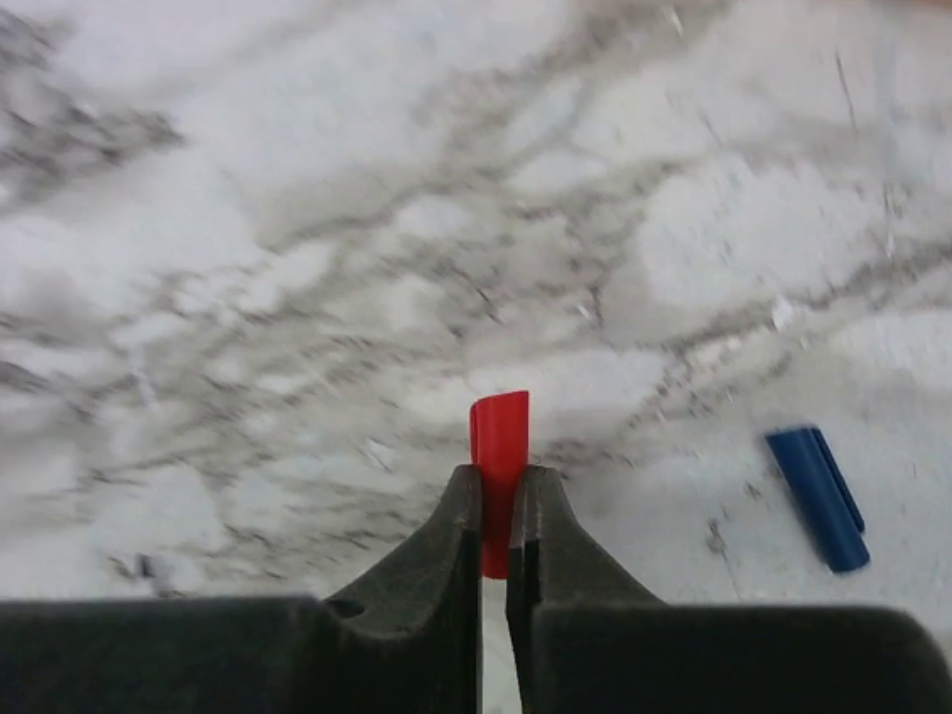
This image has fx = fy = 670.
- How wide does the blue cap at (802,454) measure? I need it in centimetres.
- 1.4 cm
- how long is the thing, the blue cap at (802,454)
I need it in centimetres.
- 4.1 cm
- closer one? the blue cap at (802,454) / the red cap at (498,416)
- The red cap
